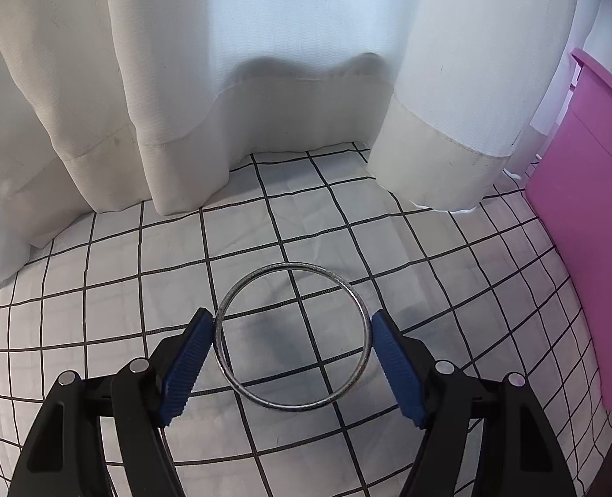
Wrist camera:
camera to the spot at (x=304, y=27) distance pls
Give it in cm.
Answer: 13.2 cm.
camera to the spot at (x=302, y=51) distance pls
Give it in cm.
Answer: 14.7 cm.
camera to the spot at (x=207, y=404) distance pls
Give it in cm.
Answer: 11.3 cm.
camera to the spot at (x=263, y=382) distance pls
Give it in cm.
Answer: 12.3 cm.
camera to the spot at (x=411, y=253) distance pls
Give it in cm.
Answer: 17.4 cm.
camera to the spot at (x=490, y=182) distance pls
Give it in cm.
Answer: 16.8 cm.
